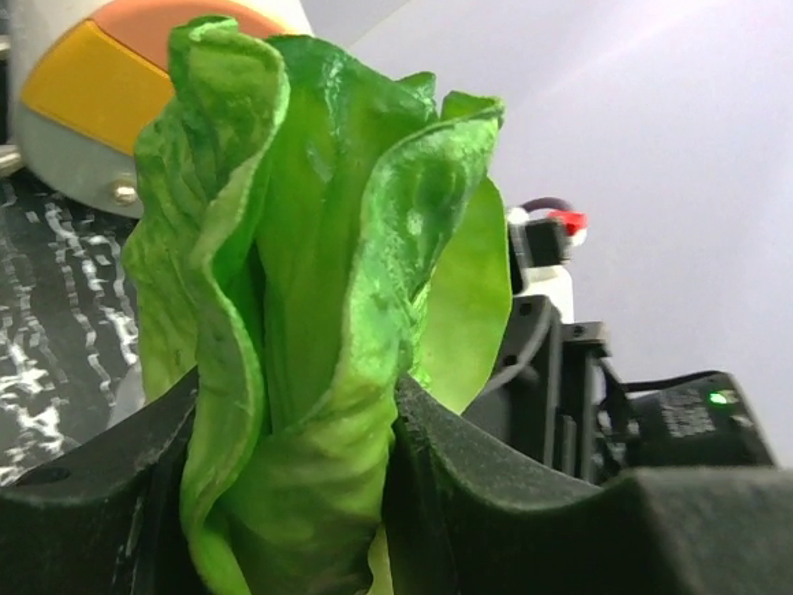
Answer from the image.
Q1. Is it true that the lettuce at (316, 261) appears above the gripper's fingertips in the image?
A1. yes

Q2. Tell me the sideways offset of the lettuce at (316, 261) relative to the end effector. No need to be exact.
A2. right 3 millimetres

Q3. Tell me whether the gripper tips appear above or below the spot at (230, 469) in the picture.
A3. above

